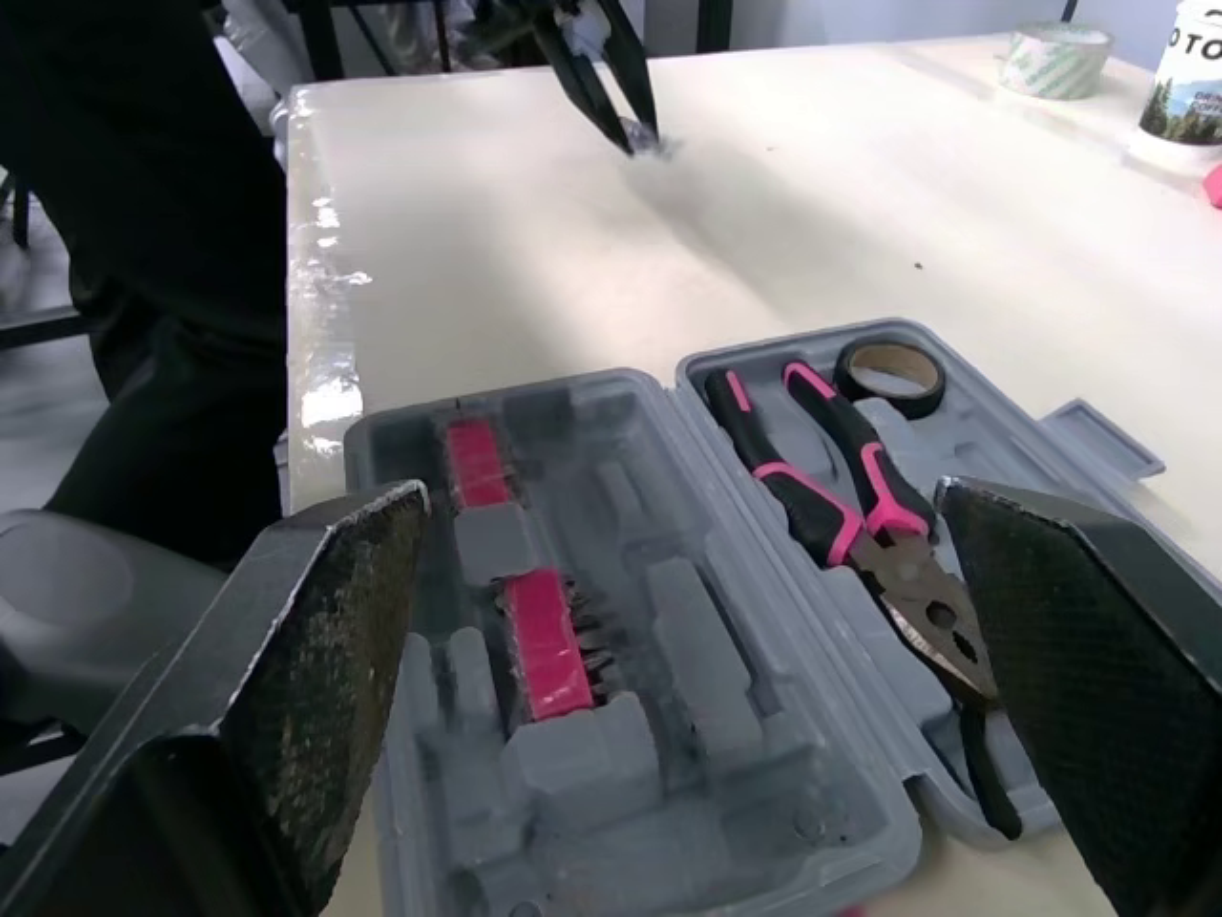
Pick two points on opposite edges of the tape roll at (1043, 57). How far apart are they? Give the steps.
Real size ≈ 7.1 cm
Opposite edges: (1008, 50), (1100, 70)
Size in the image = √((1100 − 1008)² + (70 − 50)²) = 94 px
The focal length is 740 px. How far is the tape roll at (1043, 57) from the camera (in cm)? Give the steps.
Depth = focal length × real size / size in the image = 740 × 7.1 / 94 = 55.9 cm
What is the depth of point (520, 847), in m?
0.174
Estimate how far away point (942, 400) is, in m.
0.290
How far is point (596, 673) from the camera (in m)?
0.203
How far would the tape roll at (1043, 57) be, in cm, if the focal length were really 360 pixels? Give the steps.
Depth = focal length × real size / size in the image = 360 × 7.1 / 94 = 27.2 cm
